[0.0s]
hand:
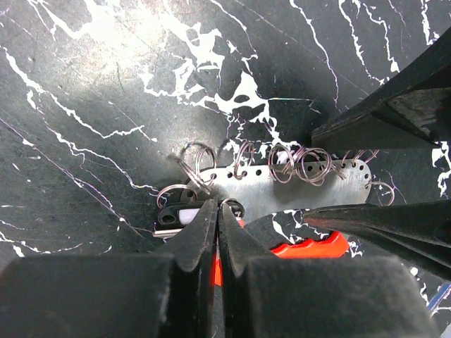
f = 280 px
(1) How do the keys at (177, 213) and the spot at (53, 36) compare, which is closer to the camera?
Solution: spot at (53, 36)
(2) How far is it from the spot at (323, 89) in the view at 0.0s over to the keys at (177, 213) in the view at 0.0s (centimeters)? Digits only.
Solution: 12.4
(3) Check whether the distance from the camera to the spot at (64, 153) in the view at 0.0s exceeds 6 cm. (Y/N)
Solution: Y
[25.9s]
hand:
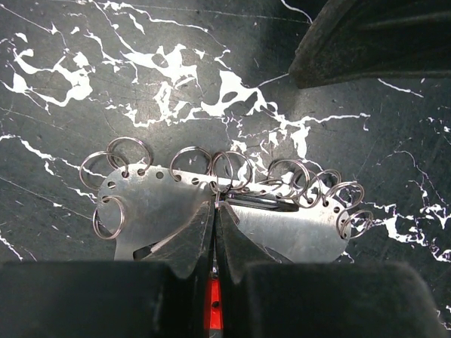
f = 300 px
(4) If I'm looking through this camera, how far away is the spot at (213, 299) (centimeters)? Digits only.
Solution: 17.0
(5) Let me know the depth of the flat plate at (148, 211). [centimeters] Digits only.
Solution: 16.5
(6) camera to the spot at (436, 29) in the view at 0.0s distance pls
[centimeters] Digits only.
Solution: 20.9
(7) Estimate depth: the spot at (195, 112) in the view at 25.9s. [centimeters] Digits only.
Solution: 16.7
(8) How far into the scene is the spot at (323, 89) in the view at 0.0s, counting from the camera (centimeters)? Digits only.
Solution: 18.2
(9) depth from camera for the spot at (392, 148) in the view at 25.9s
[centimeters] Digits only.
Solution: 18.9
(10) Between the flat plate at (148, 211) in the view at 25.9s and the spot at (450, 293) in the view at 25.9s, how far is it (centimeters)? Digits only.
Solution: 21.0
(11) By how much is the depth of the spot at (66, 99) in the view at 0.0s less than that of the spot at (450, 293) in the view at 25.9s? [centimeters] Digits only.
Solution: 7.3
